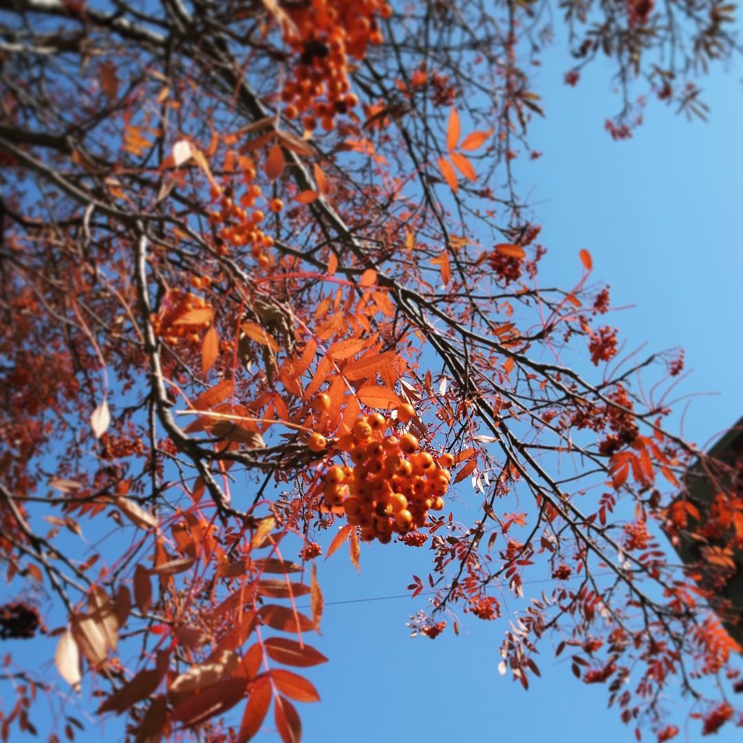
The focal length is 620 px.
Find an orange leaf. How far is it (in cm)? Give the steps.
Pixel: (316, 597)
Edges: (313, 561), (316, 628)
Size in the image = √((316 − 313)² + (628 − 561)²) = 67 px
Actual size ≈ 4.3 cm
Distance from the camera = focal length × actual size / size in the image = 620 × 4.3 / 67 = 39.8 cm
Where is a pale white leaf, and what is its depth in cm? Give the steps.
Pixel: (68, 660)
Edges: (65, 631), (75, 690)
Size in the image = √((75 − 65)² + (690 − 631)²) = 60 px
Actual size ≈ 3.5 cm
Distance from the camera = focal length × actual size / size in the image = 620 × 3.5 / 60 = 36.2 cm
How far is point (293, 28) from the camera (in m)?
0.362
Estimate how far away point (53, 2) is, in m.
0.385
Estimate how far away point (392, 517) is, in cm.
45.4
